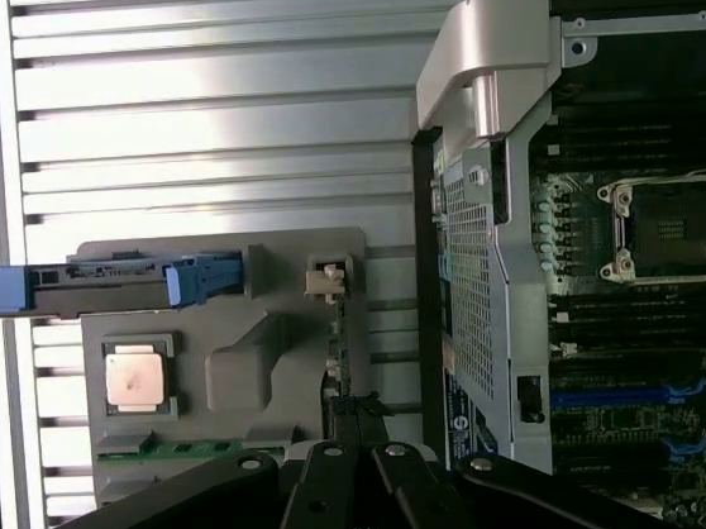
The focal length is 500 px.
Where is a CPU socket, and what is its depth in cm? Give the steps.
Position in the image: (672, 222)
Opposite edges: (666, 177), (672, 282)
Size in pixels = sqrt((672 - 666)^2 + (282 - 177)^2) = 105 px
Actual size ≈ 7.4 cm
Depth = focal length * actual size / size in pixels = 500 * 7.4 / 105 = 35.2 cm
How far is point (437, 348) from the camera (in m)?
0.36
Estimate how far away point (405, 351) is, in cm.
37.9
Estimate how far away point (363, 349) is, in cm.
37.6
